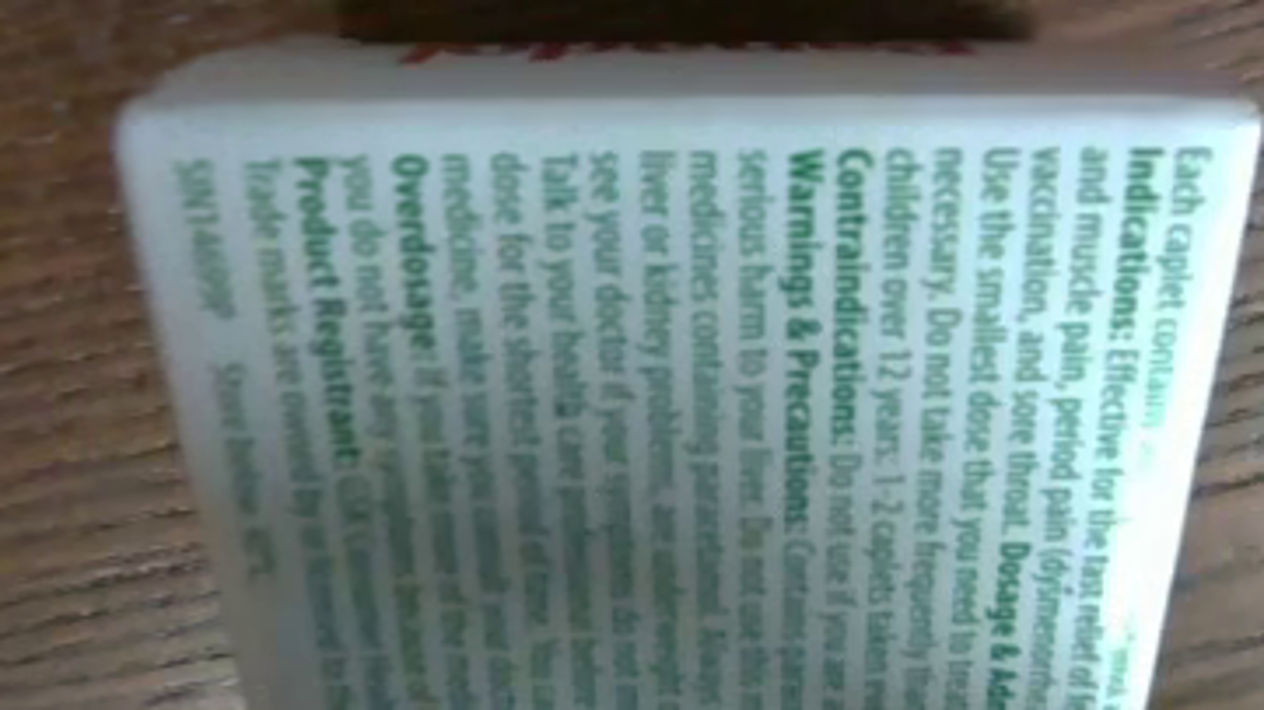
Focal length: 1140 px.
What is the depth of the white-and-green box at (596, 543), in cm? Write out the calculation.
Physical size ≈ 5.1 cm
Edge pixels: (211, 543), (1181, 543)
Size in the image = 1181 − 211 = 970 px
Distance from the camera = focal length × physical size / size in the image = 1140 × 5.1 / 970 = 6.0 cm
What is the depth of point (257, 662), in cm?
6.1
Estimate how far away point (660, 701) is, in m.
0.063
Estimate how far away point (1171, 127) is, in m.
0.051
